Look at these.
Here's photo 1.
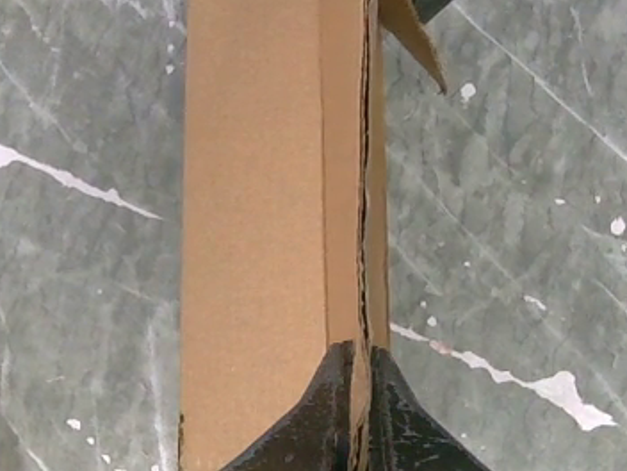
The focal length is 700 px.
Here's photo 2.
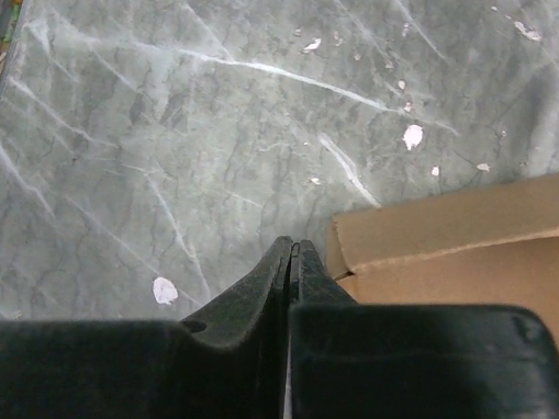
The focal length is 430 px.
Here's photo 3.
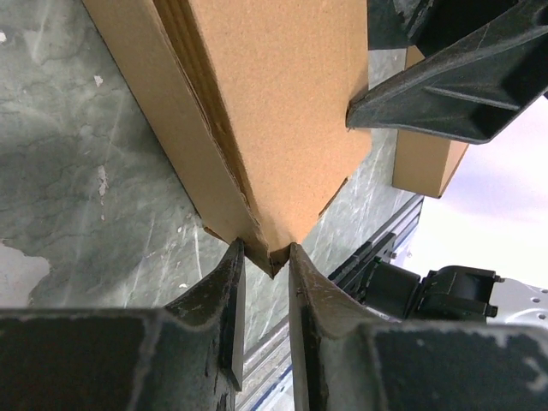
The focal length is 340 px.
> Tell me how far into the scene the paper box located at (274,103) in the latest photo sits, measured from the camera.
Approximately 10.9 cm.
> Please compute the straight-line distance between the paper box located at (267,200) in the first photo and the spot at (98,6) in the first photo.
approx 18.7 cm
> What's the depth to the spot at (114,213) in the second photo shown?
Approximately 15.7 cm.
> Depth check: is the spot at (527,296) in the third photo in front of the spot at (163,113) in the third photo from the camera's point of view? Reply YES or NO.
NO.
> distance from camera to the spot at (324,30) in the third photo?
11.9 cm or so.
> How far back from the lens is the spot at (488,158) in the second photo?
Approximately 15.0 cm.
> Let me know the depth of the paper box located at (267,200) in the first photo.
Maybe 23.8 cm.
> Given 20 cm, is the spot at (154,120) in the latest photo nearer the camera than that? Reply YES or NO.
YES.
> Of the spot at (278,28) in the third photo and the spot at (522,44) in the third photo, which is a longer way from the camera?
The spot at (522,44) in the third photo is further away.
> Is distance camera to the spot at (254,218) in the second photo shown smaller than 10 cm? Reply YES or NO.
NO.
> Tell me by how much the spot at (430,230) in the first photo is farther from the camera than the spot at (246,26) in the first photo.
Looks like 6.7 cm.
